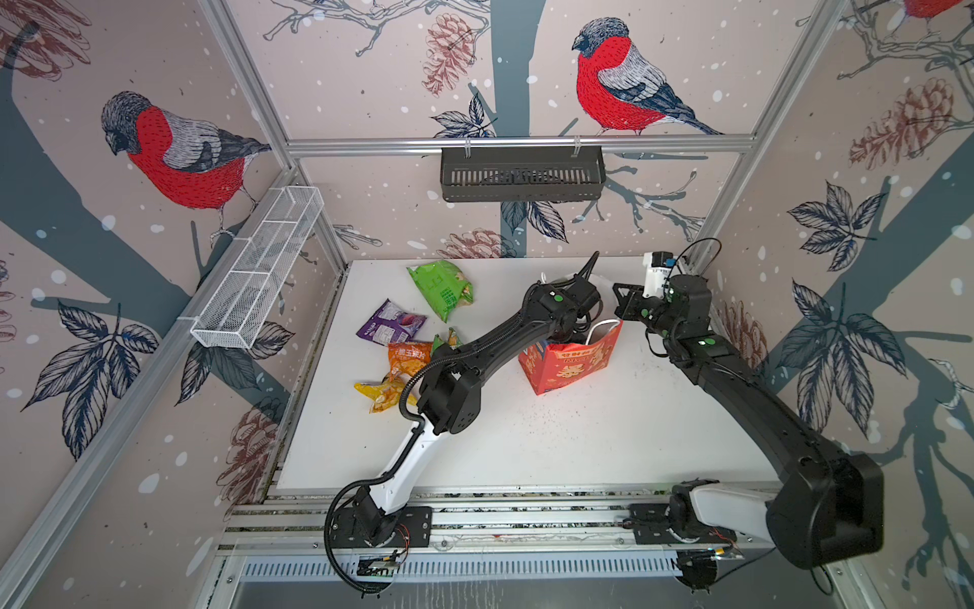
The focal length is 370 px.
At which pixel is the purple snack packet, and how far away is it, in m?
(388, 325), 1.020 m
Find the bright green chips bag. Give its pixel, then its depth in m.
(447, 288), 1.064 m
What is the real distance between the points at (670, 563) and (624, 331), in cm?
45.4
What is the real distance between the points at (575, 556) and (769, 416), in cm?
47.2
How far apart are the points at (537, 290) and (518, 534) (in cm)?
48.9
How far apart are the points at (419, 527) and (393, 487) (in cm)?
18.3
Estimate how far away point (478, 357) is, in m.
0.57
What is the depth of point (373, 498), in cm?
64.4
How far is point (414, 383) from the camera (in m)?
0.49
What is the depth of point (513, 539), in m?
0.73
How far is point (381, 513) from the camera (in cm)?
62.8
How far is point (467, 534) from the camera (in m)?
0.74
